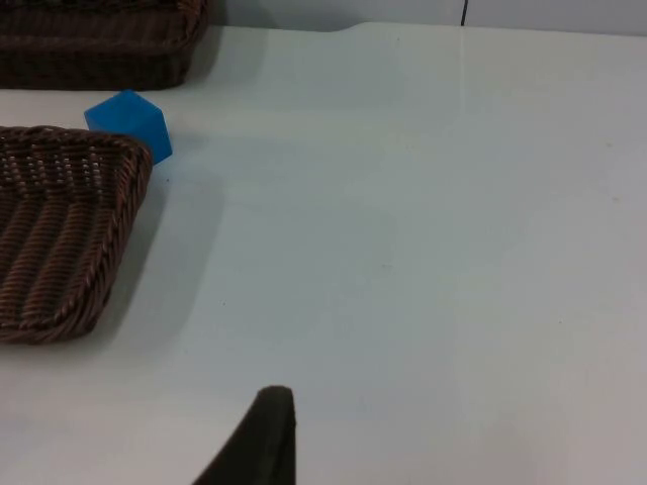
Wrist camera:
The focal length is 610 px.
Input: Next, the distance between pixel 264,133 and pixel 347,273. Use centimeters. Just the number.
Output: 19.1
Input: Depth check: which is nearer the camera, pixel 360,272 or pixel 455,95?
Output: pixel 360,272
Input: Along the viewing direction, how far away is pixel 264,133 (centimeters)? Just the number.
Output: 60.3
Input: depth from camera for pixel 124,85
Use centimeters. Just the number.
Output: 63.6
